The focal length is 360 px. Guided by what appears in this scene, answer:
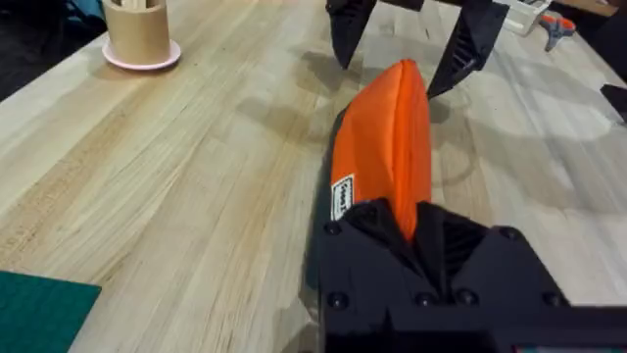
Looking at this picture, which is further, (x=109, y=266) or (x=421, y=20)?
(x=421, y=20)

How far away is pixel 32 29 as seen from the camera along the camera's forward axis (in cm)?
189.3

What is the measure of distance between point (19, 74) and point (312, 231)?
6.450 feet

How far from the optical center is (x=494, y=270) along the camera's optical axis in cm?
11.5

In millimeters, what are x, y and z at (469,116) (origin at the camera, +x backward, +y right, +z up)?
(-436, 195, 78)

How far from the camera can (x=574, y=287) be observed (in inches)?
10.97

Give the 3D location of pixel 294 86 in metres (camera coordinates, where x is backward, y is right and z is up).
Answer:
(-0.415, -0.019, 0.108)

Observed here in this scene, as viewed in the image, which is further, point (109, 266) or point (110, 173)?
point (110, 173)

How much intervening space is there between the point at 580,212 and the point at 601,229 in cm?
2.2

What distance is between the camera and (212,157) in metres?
0.312

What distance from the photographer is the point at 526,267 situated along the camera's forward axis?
11.6 centimetres

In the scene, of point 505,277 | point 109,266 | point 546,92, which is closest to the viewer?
point 505,277

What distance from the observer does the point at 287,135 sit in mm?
350

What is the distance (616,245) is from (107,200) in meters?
0.430

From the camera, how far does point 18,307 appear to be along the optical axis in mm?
199

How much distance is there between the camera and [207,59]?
42.4 cm

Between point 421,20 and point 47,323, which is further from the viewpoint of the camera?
point 421,20

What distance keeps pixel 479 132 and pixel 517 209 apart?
11.5 centimetres

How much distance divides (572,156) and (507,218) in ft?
0.549

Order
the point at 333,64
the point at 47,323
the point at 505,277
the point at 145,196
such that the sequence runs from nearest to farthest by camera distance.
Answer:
the point at 505,277 < the point at 47,323 < the point at 145,196 < the point at 333,64

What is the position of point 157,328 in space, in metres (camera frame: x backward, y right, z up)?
(-0.206, -0.089, -0.086)

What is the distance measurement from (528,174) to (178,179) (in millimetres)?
346

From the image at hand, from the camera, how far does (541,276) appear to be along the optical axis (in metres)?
0.112
